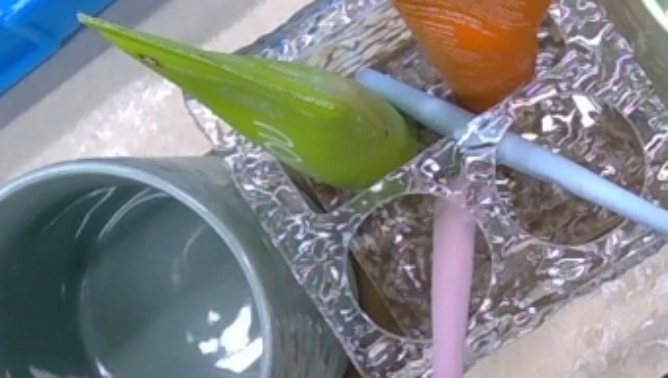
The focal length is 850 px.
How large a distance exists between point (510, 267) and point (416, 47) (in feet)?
0.198

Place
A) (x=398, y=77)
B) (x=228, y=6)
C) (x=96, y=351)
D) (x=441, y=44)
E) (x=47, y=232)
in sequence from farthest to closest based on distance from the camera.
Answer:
(x=228, y=6), (x=96, y=351), (x=47, y=232), (x=398, y=77), (x=441, y=44)

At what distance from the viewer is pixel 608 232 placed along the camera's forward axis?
0.203m

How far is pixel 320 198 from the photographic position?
219mm

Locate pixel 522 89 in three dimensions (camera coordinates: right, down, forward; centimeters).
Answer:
(4.7, -2.5, 21.0)

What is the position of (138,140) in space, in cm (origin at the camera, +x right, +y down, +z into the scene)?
(-7.3, -1.7, 34.8)

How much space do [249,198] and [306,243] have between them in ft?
0.060

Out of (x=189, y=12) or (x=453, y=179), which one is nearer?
(x=453, y=179)

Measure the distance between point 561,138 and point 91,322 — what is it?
172 mm

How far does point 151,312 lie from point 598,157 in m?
0.169

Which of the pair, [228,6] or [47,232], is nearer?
[47,232]

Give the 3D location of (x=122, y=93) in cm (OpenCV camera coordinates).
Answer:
(-7.8, -3.5, 34.9)

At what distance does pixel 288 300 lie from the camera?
224 mm

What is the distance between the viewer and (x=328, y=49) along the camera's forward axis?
222mm

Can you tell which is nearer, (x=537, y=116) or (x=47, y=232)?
(x=537, y=116)

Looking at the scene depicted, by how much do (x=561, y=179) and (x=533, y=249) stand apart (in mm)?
20

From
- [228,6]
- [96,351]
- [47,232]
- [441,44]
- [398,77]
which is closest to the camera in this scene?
[441,44]

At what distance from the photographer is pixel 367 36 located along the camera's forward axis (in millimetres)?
221

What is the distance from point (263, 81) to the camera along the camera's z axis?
0.519ft

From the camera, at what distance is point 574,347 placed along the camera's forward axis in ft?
1.004

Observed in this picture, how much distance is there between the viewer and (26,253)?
0.857ft

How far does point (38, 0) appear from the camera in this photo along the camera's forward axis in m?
0.299

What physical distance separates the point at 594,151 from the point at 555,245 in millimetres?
25
